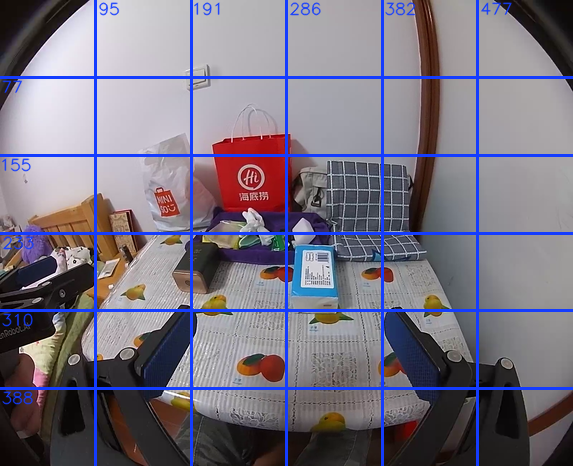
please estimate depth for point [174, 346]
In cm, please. approximately 8.1 cm
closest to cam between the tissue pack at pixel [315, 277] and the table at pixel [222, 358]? the table
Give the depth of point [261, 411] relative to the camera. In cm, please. approximately 27.3 cm
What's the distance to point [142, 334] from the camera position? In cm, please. approximately 37.9 cm
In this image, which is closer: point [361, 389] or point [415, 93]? point [361, 389]
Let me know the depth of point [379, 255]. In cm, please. approximately 54.3 cm
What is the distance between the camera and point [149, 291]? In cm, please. approximately 48.5 cm
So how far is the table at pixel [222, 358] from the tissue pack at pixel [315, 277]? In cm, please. approximately 24.1 cm
